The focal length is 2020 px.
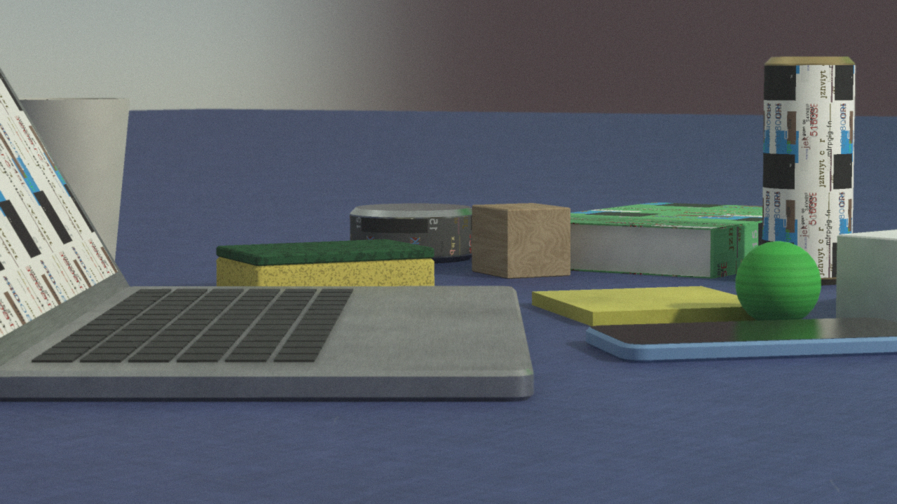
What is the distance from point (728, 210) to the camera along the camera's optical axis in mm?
1387

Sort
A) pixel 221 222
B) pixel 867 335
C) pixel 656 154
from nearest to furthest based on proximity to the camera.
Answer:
pixel 867 335, pixel 221 222, pixel 656 154

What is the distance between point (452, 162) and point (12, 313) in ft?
6.638

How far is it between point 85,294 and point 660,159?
201.0cm

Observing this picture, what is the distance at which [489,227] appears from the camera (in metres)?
1.248

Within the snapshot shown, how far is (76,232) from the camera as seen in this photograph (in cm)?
102.6

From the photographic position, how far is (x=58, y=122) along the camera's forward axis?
1.137 m

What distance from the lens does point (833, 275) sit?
1184mm

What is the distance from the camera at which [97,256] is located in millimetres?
1042

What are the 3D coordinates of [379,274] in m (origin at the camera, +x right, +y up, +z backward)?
(-0.039, -0.013, -1.137)

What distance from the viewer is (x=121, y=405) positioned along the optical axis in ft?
2.499

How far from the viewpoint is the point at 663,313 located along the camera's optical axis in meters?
1.005

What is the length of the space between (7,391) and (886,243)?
0.449 meters

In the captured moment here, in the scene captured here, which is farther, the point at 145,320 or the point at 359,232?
the point at 359,232

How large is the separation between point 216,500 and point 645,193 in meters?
1.541

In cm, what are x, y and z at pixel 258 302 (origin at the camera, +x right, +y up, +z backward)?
(-9.3, -2.5, -99.2)

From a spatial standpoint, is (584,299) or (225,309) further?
(584,299)
